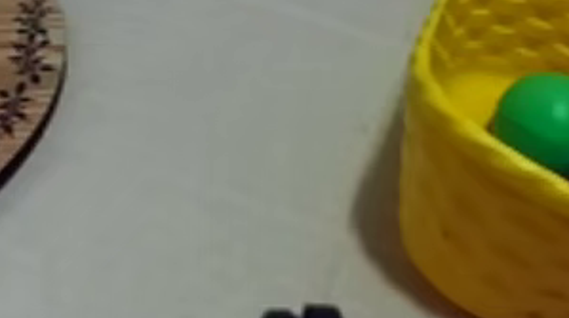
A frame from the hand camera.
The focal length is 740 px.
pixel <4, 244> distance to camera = 0.31 m
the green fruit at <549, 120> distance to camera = 0.36 m
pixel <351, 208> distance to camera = 0.36 m
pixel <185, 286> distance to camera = 0.31 m
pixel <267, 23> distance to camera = 0.46 m
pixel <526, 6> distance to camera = 0.42 m
